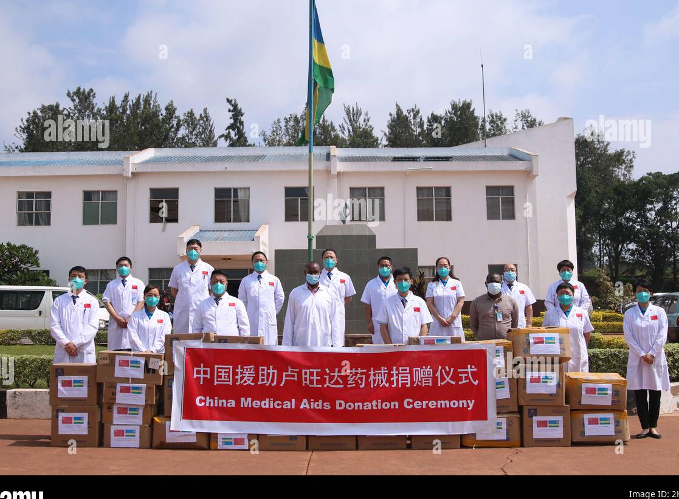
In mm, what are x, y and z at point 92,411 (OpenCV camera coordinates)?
(-2397, 1576, 6424)

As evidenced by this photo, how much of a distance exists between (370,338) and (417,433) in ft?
8.45

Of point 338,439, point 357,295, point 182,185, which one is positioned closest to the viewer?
point 338,439

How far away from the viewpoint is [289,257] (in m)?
13.5

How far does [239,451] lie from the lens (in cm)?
621

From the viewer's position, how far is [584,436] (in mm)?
6314

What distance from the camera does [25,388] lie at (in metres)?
8.23

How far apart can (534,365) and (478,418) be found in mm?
757

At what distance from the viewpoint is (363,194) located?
76.2ft

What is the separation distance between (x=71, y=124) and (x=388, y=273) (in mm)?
38372

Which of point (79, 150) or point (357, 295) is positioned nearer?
point (357, 295)

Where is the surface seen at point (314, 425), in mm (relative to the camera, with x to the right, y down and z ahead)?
(-232, 1643, 6144)

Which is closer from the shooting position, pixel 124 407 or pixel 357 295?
pixel 124 407

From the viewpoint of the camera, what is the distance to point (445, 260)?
8.08m

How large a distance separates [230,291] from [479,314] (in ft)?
50.7

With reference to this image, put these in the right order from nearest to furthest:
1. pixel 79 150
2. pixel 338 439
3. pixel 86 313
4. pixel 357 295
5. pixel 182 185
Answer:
pixel 338 439 < pixel 86 313 < pixel 357 295 < pixel 182 185 < pixel 79 150

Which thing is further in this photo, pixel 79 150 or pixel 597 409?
pixel 79 150

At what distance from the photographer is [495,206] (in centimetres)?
2345

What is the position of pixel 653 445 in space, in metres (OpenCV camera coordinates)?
(3.02, 1.88, 6.31)

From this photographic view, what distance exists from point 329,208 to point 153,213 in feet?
20.2

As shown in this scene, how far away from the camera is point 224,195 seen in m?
23.1

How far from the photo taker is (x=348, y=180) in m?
23.1

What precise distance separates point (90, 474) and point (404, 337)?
12.0 feet
